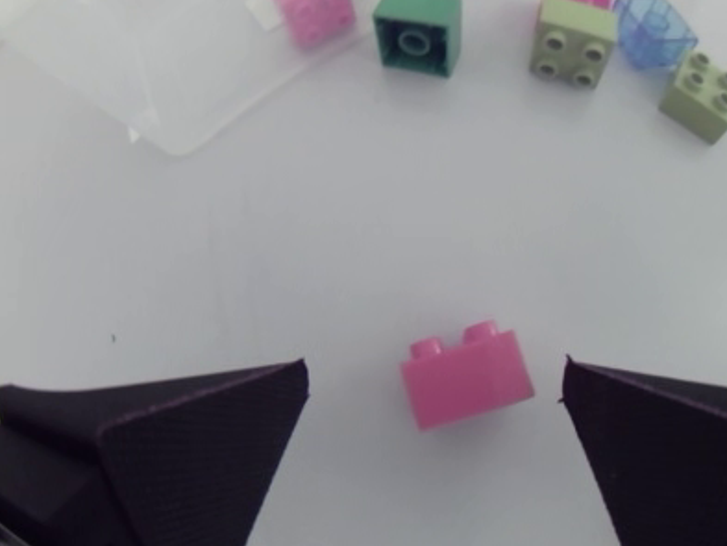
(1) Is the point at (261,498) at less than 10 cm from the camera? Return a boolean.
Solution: True
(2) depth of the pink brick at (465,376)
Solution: I'd estimate 10.3 cm.
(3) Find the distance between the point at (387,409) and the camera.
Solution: I'd estimate 13.5 cm.
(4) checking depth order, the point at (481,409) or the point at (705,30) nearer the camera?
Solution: The point at (481,409), it seems.
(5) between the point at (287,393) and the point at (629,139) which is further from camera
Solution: The farther one is the point at (629,139).
